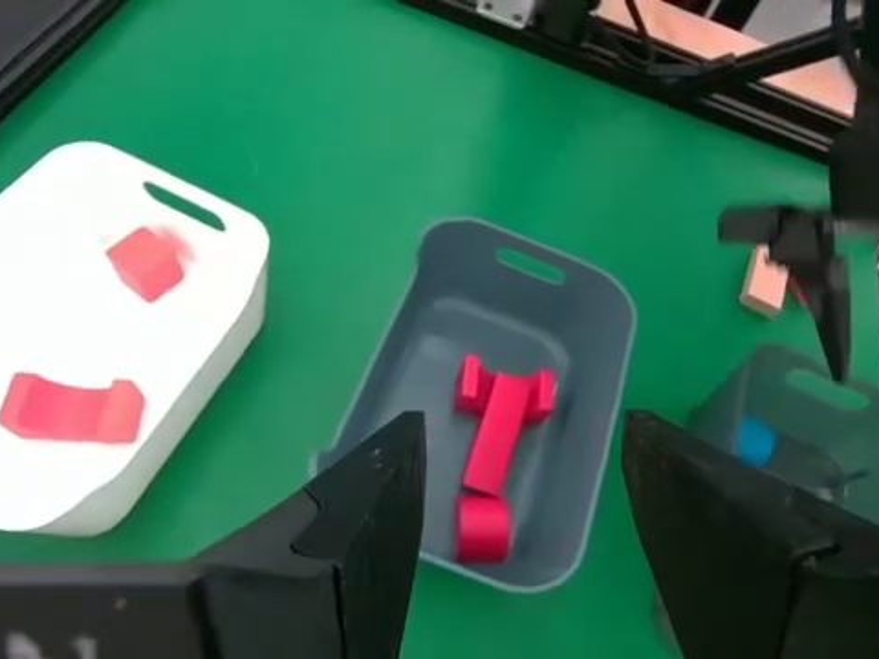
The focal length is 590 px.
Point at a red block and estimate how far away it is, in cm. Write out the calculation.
Location: (50, 410)
Edges: (69, 439), (73, 387)
Apparent size = sqrt((73 - 69)^2 + (439 - 387)^2) = 52 px
True size: about 2.9 cm
Depth = focal length * true size / apparent size = 590 * 2.9 / 52 = 32.9 cm
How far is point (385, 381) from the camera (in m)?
0.385
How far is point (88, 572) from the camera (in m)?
0.035
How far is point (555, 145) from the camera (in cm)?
53.4
